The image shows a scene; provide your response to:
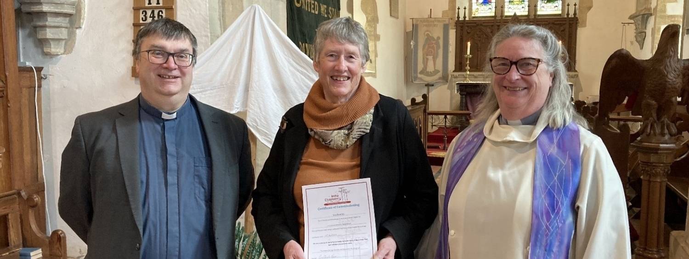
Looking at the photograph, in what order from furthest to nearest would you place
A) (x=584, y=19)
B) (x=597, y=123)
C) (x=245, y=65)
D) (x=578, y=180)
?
(x=584, y=19)
(x=597, y=123)
(x=245, y=65)
(x=578, y=180)

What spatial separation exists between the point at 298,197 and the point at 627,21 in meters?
10.9

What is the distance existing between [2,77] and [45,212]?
1028 millimetres

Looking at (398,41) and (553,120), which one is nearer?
(553,120)

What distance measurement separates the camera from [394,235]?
65.1 inches

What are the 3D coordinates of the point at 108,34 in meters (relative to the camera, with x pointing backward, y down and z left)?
(-3.49, -0.65, 1.61)

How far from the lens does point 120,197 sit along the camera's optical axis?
5.15 ft

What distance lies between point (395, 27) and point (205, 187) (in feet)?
30.1

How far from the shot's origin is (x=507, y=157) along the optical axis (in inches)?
62.9

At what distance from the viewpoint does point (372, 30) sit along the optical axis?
8.70 m

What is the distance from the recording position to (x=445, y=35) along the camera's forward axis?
11.0 m

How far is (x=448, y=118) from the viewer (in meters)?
11.0

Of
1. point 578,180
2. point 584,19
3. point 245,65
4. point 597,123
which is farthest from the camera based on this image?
point 584,19

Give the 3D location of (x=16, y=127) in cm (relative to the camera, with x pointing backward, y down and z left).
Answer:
(-320, -1, 205)

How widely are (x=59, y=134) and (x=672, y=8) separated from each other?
349 inches

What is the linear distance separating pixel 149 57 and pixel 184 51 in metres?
0.11

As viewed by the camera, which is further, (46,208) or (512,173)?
(46,208)

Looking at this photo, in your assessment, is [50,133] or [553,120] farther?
[50,133]

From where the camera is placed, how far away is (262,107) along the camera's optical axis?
314 cm

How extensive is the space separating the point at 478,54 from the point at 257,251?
907 cm

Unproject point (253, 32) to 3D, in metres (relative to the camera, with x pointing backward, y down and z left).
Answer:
(-3.20, -0.60, 0.57)

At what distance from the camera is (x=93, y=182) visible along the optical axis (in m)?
1.61

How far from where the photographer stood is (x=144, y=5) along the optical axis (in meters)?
3.41
